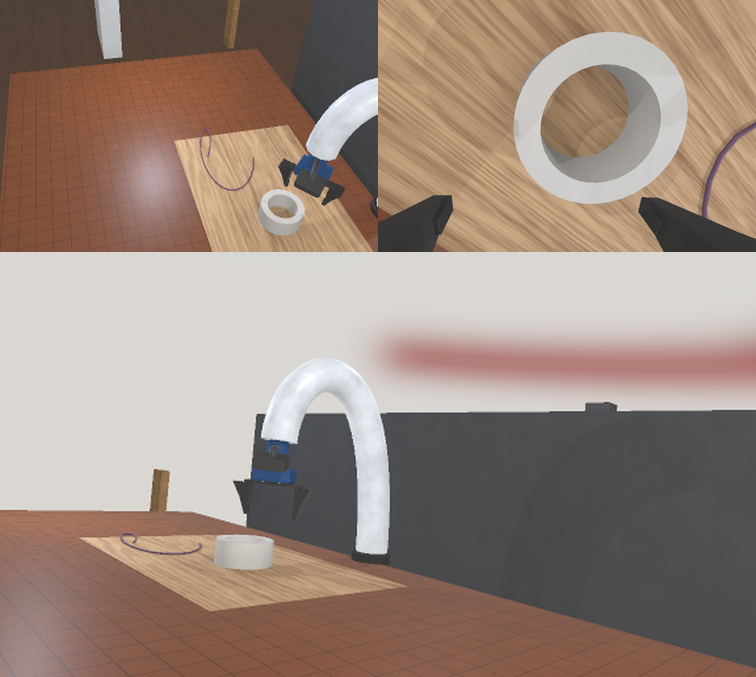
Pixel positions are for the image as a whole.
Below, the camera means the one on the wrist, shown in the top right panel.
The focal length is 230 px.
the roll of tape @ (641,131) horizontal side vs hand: Right
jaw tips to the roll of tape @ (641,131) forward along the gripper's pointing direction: 6.8 centimetres
